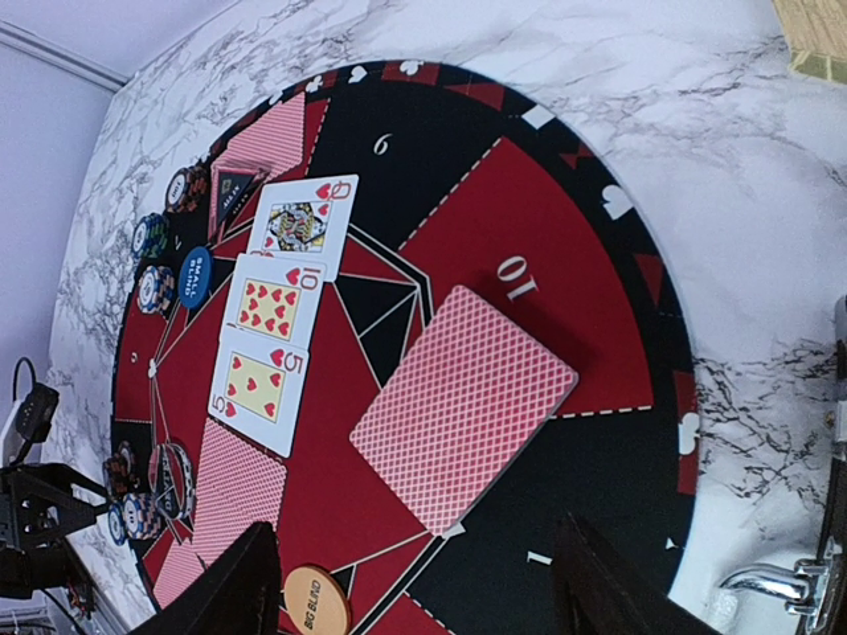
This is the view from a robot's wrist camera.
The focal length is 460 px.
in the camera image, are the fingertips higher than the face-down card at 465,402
No.
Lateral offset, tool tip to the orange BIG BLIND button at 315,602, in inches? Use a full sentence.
With respect to the gripper tips, the lateral displacement of the orange BIG BLIND button at 315,602 is 2.1 in to the left.
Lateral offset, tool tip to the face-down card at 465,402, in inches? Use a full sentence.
With respect to the gripper tips, the lateral displacement of the face-down card at 465,402 is 0.8 in to the right.
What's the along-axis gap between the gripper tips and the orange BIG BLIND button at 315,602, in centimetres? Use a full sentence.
Ignoring sideways offset, the orange BIG BLIND button at 315,602 is ahead of the fingertips along the gripper's pointing direction by 6.2 cm.
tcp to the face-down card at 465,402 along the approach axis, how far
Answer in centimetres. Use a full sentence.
In the gripper's forward direction, the gap from the tips to the face-down card at 465,402 measures 8.5 cm.
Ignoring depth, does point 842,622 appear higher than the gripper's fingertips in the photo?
No.
